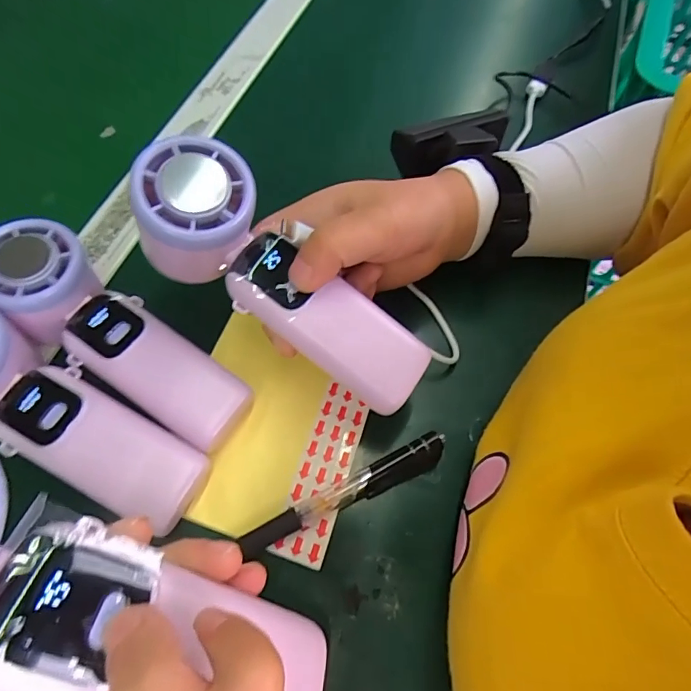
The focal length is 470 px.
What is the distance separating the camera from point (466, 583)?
0.672 ft

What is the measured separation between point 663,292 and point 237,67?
0.39 meters

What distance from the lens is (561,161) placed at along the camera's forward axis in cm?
27.6

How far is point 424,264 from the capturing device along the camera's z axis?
0.27m

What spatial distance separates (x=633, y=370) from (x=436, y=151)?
165mm

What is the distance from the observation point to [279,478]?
0.26 metres

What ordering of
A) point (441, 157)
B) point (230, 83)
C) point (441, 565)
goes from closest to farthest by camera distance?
point (441, 565), point (441, 157), point (230, 83)

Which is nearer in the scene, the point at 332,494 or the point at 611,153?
the point at 332,494

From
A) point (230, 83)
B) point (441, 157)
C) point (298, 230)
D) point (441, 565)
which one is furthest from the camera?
point (230, 83)

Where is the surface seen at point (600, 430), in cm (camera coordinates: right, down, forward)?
(9.8, 3.2, 19.0)

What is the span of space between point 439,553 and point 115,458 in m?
0.17

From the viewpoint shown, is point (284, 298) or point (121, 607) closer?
point (121, 607)

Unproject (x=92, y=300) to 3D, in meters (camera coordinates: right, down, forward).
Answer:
(-0.140, -0.025, 0.252)

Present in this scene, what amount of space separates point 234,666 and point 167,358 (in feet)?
0.54

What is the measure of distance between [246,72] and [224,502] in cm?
36.7

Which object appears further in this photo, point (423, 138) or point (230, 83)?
point (230, 83)

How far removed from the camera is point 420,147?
282 mm

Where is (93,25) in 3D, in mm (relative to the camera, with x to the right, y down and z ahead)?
(-307, -390, 538)

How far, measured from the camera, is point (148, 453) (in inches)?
9.00

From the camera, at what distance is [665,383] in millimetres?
179

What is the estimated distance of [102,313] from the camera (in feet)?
0.82

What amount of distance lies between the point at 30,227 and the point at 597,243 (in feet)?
1.11

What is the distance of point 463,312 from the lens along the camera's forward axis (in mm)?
305
